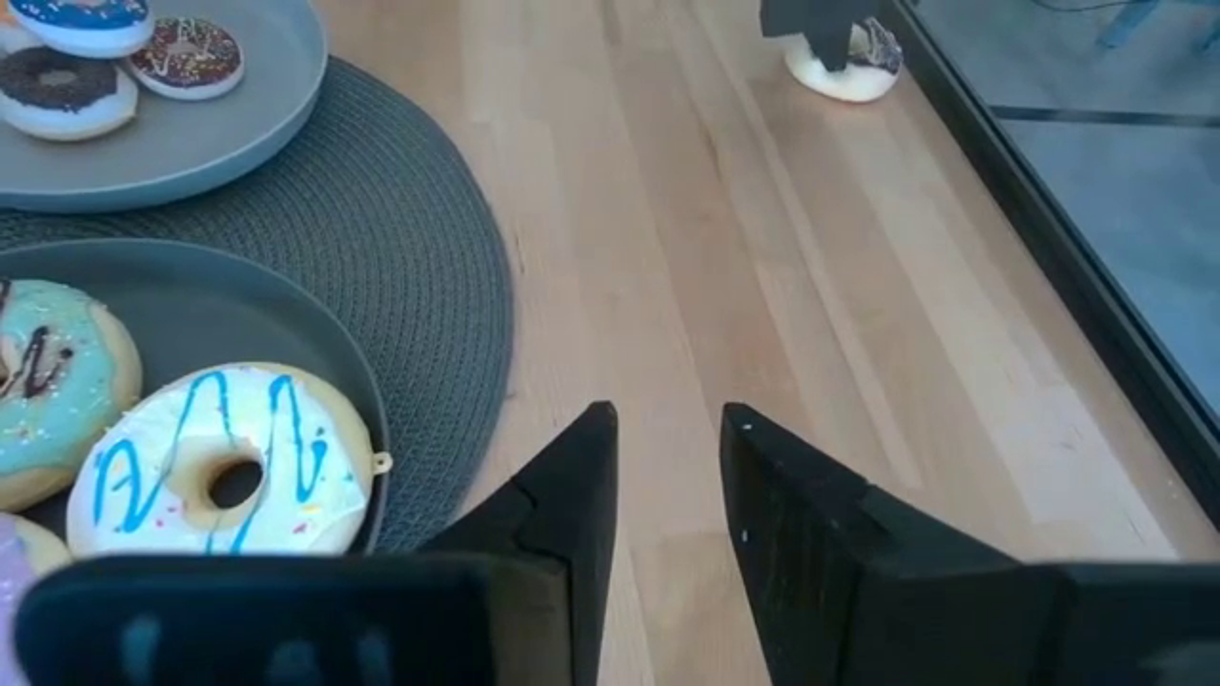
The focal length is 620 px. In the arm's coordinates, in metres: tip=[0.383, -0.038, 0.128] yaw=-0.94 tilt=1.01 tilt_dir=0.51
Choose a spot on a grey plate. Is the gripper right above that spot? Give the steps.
Grey plate: pixel (193, 143)
Spot straight below the gripper: (569, 619)
Offset right in the picture ≈ -0.190 m
Offset up in the picture ≈ 0.196 m
Picture right, in the arm's axes = (cos(yaw), sin(yaw)) = (cos(-0.94), sin(-0.94)) = (0.590, -0.808)
Picture up, in the arm's axes = (-sin(yaw), cos(yaw)) = (0.808, 0.590)
Move = offset right × picture right + offset up × picture up = -0.190 × (0.590, -0.808) + 0.196 × (0.808, 0.590) = (0.046, 0.269) m
Goal = tip + move = (0.383, -0.038) + (0.046, 0.269) = (0.429, 0.231) m
Distance to move = √(0.046² + 0.269²) = 0.273 m
Lined up (within 0.02 m)? 0.273 ≥ 0.02, so no
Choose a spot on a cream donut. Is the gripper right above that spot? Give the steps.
Cream donut: pixel (260, 412)
Spot straight below the gripper: (569, 619)
Offset right in the picture ≈ -0.106 m
Offset up in the picture ≈ 0.046 m
Picture right, in the arm's axes = (cos(yaw), sin(yaw)) = (cos(-0.94), sin(-0.94)) = (0.590, -0.808)
Picture up, in the arm's axes = (-sin(yaw), cos(yaw)) = (0.808, 0.590)
Move = offset right × picture right + offset up × picture up = -0.106 × (0.590, -0.808) + 0.046 × (0.808, 0.590) = (-0.025, 0.113) m
Goal = tip + move = (0.383, -0.038) + (-0.025, 0.113) = (0.358, 0.075) m
Distance to move = √((-0.025)² + 0.113²) = 0.116 m
Lined up (within 0.02 m)? 0.116 ≥ 0.02, so no
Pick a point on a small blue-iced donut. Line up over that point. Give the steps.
Small blue-iced donut: pixel (100, 29)
Spot straight below the gripper: (569, 619)
Offset right in the picture ≈ -0.223 m
Offset up in the picture ≈ 0.217 m
Picture right, in the arm's axes = (cos(yaw), sin(yaw)) = (cos(-0.94), sin(-0.94)) = (0.590, -0.808)
Picture up, in the arm's axes = (-sin(yaw), cos(yaw)) = (0.808, 0.590)
Move = offset right × picture right + offset up × picture up = -0.223 × (0.590, -0.808) + 0.217 × (0.808, 0.590) = (0.044, 0.308) m
Goal = tip + move = (0.383, -0.038) + (0.044, 0.308) = (0.427, 0.270) m
Distance to move = √(0.044² + 0.308²) = 0.311 m
Lined up before the move (within 0.02 m)? 0.311 ≥ 0.02, so no
